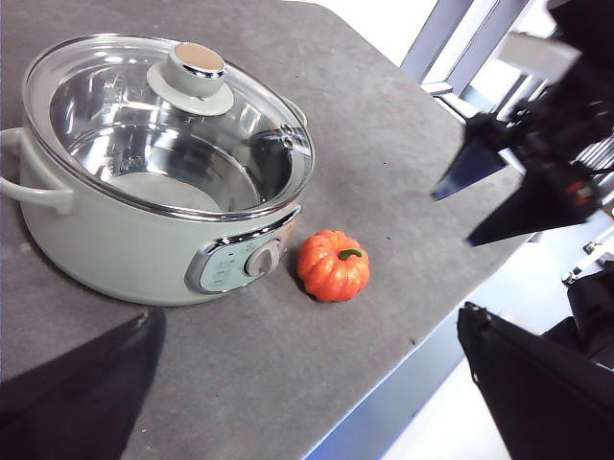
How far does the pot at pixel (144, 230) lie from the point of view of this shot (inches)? 12.4 in.
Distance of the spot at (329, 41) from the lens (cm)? 101.7 cm.
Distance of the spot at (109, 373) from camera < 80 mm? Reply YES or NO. NO.
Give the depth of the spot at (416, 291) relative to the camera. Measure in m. 0.560 m.
